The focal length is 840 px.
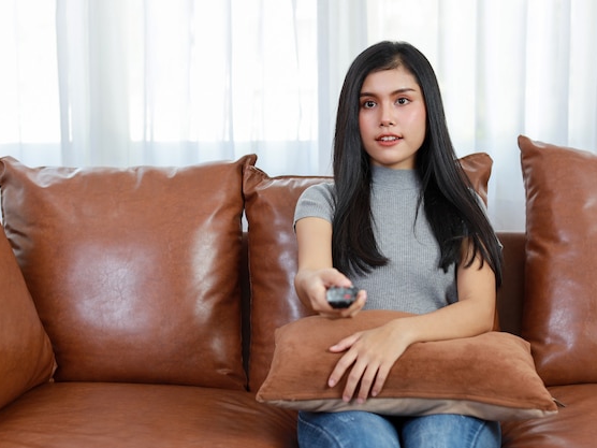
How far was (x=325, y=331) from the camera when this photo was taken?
1.35 meters

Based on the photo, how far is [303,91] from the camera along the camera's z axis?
227 centimetres

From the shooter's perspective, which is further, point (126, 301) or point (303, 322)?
point (126, 301)

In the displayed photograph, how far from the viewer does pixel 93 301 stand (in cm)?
177

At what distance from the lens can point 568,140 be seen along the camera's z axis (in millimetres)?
2221

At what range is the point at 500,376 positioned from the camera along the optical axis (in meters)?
1.27

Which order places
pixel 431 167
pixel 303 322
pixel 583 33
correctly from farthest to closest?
pixel 583 33, pixel 431 167, pixel 303 322

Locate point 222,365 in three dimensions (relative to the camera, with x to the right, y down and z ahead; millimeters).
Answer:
(-161, 302, 1781)

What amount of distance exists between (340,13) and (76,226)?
92cm

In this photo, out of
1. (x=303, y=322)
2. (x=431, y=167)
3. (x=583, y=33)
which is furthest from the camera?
(x=583, y=33)

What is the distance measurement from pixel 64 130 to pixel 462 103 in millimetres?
1082

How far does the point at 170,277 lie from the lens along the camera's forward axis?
69.6 inches

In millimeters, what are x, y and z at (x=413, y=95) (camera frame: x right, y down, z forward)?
(229, -255, 1659)

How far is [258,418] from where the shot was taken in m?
1.55

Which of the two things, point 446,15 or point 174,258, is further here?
point 446,15

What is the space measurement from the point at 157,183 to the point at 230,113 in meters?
0.47

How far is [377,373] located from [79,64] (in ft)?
4.59

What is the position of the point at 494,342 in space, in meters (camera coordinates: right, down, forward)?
(0.31, 0.19, 1.33)

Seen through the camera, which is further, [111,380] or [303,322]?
[111,380]

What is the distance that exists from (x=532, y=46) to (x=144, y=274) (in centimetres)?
119

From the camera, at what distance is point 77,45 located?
230 centimetres

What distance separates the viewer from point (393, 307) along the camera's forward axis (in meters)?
1.57

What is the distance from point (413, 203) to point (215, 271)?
450mm
